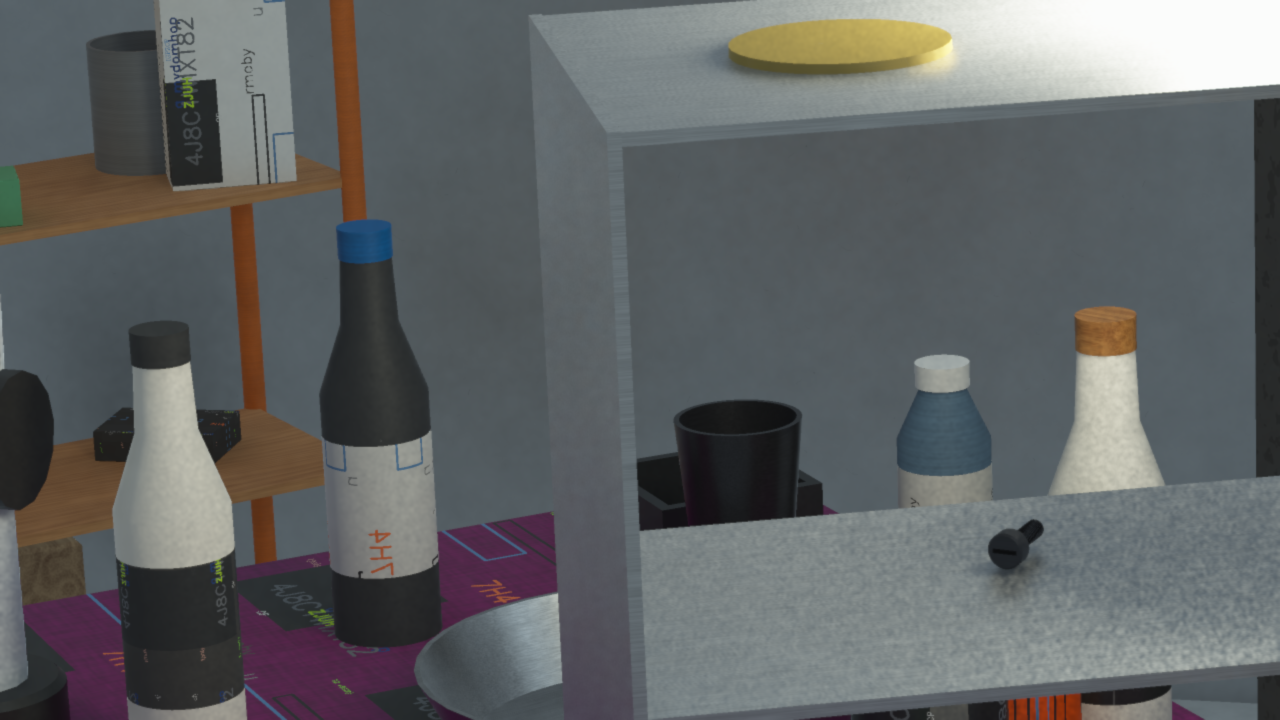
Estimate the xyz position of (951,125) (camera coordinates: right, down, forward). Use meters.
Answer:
(0.340, -0.256, 4.793)

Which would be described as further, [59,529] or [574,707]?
[59,529]

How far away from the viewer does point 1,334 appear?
2.238 metres

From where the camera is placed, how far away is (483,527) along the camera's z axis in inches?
102.76

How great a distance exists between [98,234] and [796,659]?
3.494 meters

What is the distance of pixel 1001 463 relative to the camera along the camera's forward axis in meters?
4.884

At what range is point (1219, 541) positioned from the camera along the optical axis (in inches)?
70.74

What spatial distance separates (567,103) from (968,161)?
315.4 cm

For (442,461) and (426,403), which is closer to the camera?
(426,403)

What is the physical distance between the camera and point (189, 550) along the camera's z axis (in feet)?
7.176

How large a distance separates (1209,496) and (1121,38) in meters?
0.255

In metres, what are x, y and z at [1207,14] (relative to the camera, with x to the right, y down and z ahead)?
(0.223, -0.136, 1.723)

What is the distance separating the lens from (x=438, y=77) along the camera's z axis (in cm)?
493.4

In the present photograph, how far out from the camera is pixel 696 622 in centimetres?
172.7

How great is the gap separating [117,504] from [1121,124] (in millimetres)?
2682

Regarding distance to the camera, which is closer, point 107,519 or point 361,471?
point 361,471

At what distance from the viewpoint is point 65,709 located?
89.76 inches
